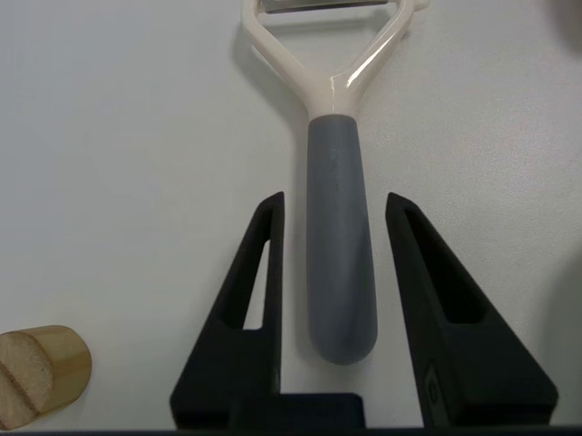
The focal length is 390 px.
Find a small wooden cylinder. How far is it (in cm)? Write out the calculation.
Position in the image: (28, 375)
Endpoints: (8, 332), (46, 415)
Apparent size = sqrt((46 - 8)^2 + (415 - 332)^2) = 91 px
True size: about 3.2 cm
Depth = focal length * true size / apparent size = 390 * 3.2 / 91 = 13.7 cm
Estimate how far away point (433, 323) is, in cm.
7.9
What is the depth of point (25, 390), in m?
0.13
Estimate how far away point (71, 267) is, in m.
0.16
